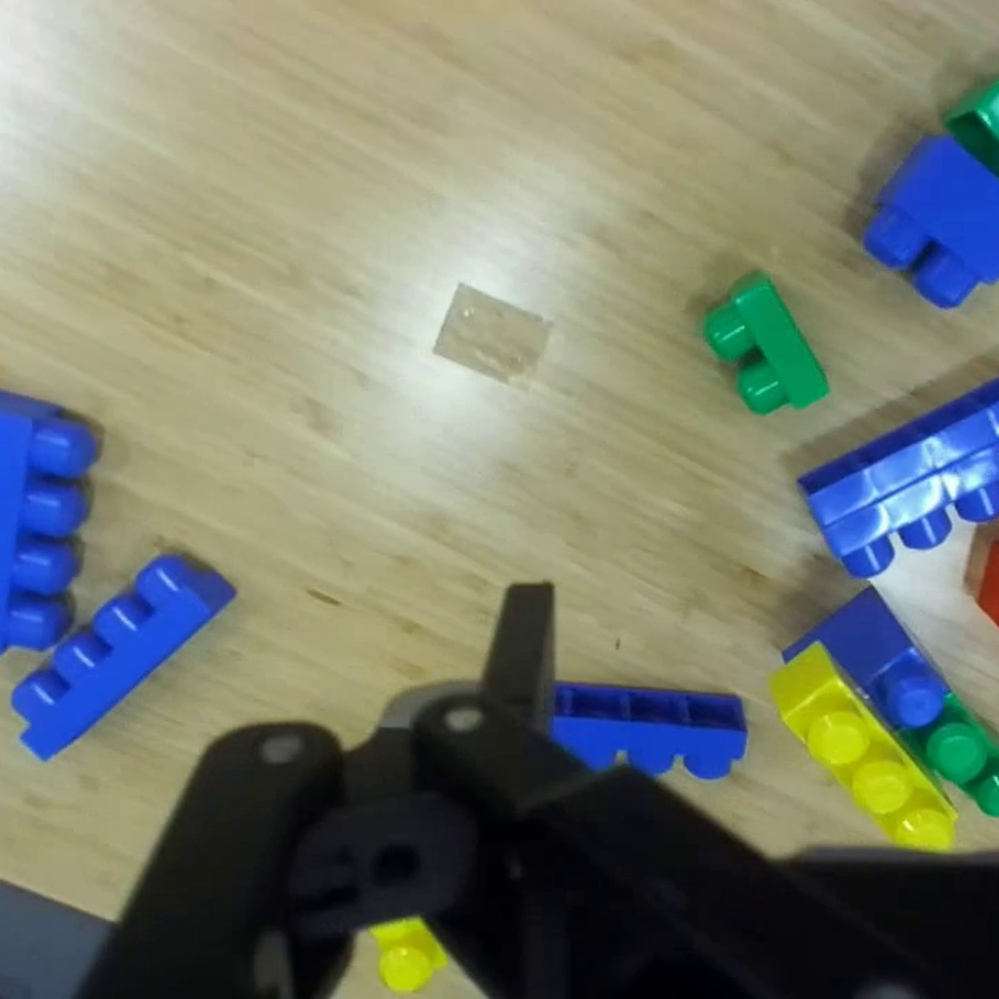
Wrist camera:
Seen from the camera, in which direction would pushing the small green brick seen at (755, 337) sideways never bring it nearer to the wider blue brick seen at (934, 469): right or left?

left

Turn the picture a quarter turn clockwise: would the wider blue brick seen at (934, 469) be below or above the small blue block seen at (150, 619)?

below

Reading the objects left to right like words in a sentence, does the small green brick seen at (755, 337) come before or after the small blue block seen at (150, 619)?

after

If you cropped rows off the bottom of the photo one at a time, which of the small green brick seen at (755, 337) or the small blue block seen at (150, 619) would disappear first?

the small blue block

